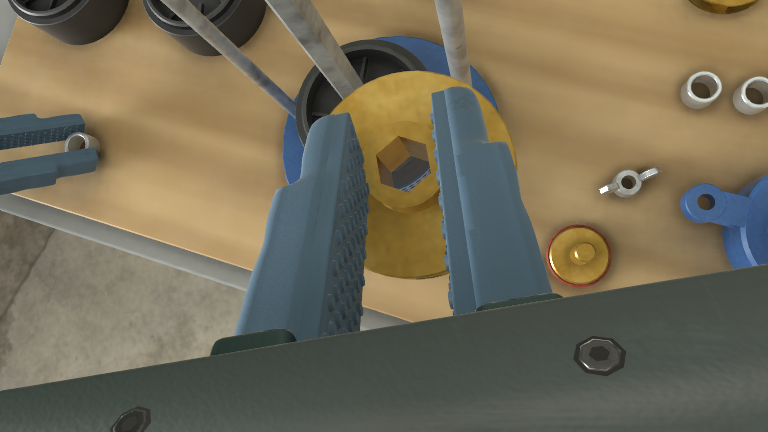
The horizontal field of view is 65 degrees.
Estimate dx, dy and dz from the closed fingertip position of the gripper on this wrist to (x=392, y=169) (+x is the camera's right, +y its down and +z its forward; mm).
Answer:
(-1, 7, 19)

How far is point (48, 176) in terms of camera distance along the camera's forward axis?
41.7 centimetres

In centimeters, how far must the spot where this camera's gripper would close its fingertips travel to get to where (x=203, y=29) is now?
15.4

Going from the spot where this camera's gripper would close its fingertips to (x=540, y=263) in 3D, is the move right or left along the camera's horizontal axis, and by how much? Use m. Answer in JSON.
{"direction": "right", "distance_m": 0.019}

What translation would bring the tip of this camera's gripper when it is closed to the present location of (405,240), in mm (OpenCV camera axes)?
(2, 26, 5)

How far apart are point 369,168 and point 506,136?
3.7 cm

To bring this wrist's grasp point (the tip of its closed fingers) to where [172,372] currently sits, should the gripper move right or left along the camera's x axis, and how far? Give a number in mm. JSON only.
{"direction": "left", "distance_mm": 29}

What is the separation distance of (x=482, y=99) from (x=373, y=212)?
1.62 inches

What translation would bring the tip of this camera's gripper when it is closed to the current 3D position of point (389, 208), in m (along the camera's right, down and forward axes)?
(-0.002, 0.018, 0.007)

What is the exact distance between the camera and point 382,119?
162mm

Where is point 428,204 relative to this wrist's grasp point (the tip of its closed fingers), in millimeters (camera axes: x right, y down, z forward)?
(8, 17, 1)

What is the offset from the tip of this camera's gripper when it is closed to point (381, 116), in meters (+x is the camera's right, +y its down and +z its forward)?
(-0.004, -0.007, 0.011)

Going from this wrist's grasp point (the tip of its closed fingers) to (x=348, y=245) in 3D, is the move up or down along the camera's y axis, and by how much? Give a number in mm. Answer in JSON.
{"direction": "down", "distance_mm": 26}

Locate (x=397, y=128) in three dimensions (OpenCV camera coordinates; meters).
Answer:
(0.003, -0.022, 0.150)

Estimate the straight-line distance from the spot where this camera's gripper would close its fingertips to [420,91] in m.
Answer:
0.018

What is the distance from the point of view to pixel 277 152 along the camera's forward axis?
1.405 ft

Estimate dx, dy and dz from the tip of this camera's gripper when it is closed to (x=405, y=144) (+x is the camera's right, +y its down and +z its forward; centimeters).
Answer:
(0.2, 0.1, 0.7)

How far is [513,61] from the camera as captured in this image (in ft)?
1.330

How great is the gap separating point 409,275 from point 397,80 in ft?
0.173

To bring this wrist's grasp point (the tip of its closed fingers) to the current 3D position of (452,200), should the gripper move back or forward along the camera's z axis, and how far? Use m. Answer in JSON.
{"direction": "back", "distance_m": 0.044}
